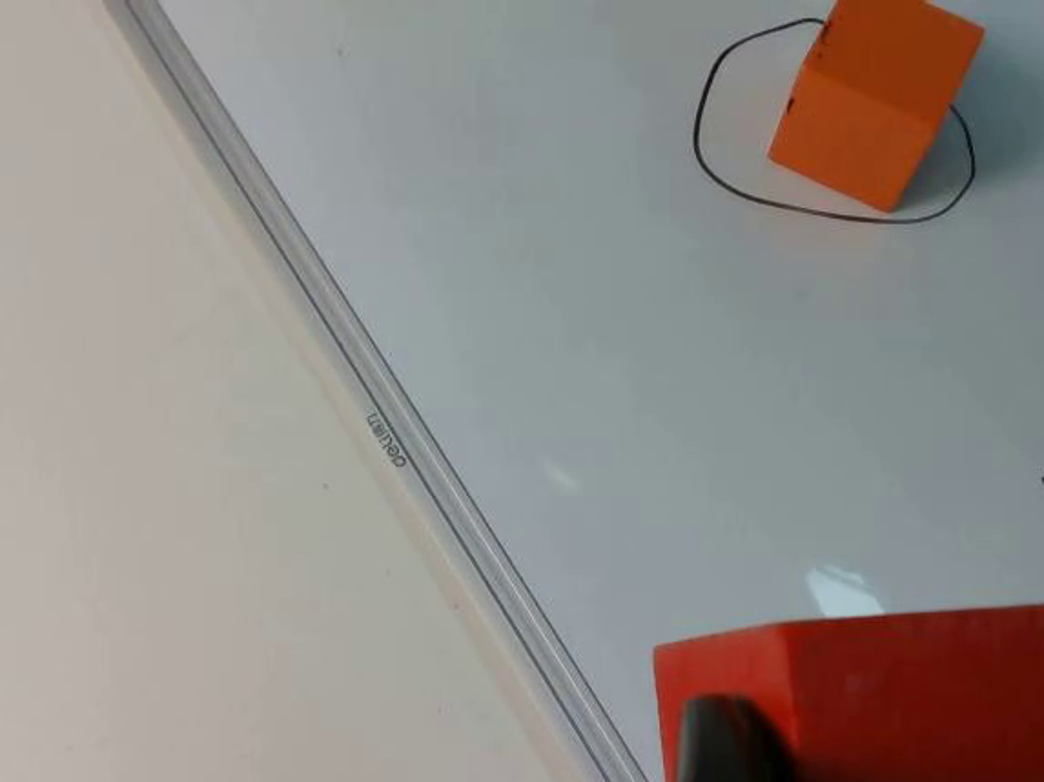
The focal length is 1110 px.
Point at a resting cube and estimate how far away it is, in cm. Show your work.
Pixel: (884, 68)
Opposite edges: (806, 61), (940, 123)
Size in the image = √((940 − 806)² + (123 − 61)²) = 148 px
True size ≈ 4.9 cm
Depth = focal length × true size / size in the image = 1110 × 4.9 / 148 = 36.8 cm
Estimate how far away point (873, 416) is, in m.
0.39
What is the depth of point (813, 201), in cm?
42.3
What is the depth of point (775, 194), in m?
0.42
